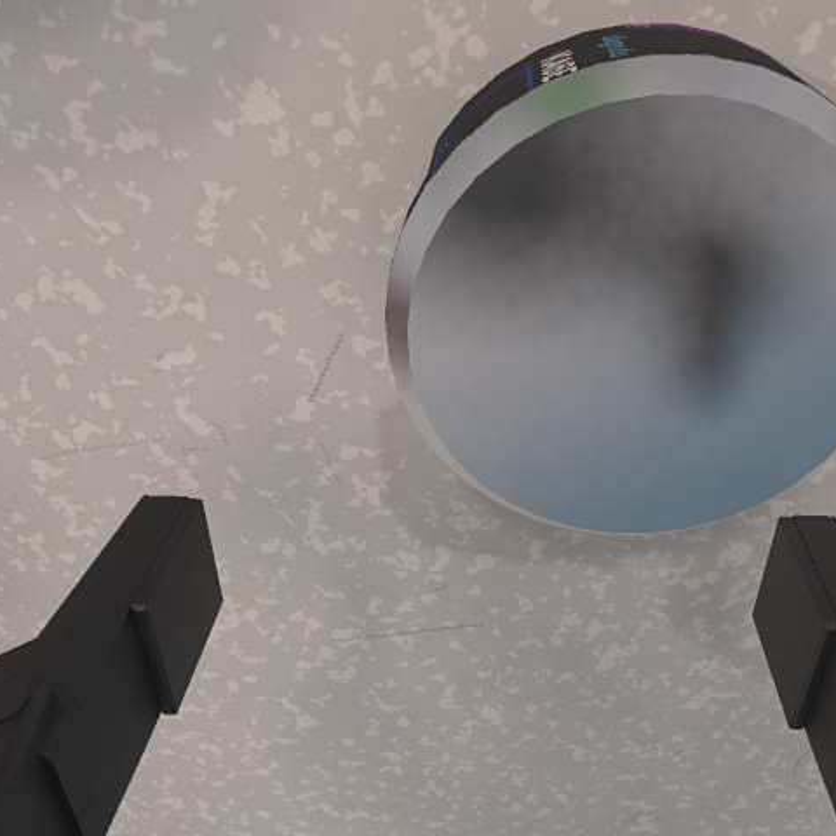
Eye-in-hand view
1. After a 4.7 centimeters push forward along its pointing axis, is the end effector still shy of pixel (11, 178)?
Yep.
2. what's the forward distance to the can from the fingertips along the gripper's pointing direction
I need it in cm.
Along where the gripper points, the separation between its tips and the can is 2.8 centimeters.
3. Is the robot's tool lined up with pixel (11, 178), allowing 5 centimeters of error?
Nope.
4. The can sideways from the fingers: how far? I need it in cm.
Relative to the jaws, the side-to-side position of the can is 2.3 centimeters to the right.
